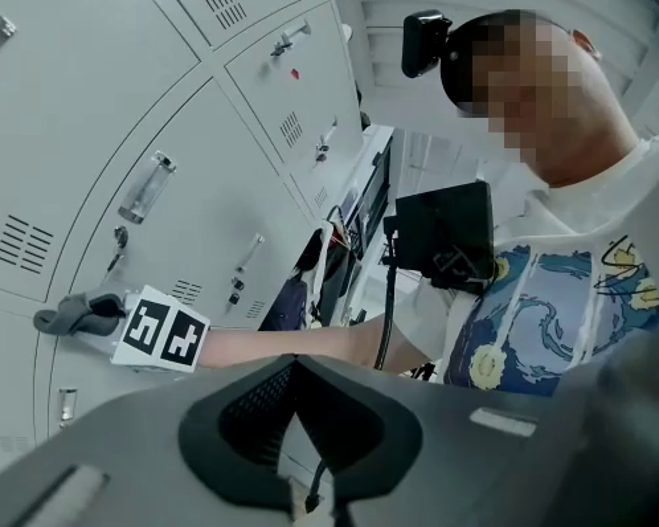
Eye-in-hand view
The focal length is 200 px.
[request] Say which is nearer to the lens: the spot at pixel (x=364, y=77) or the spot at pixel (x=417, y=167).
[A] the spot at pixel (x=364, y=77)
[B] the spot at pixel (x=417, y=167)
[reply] [A] the spot at pixel (x=364, y=77)
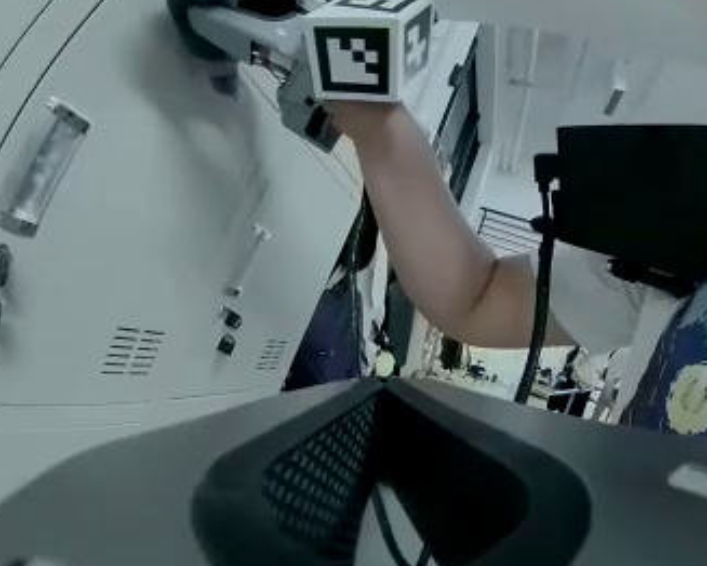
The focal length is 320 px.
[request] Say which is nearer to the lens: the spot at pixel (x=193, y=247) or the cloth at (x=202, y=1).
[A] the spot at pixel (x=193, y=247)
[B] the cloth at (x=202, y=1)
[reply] [B] the cloth at (x=202, y=1)
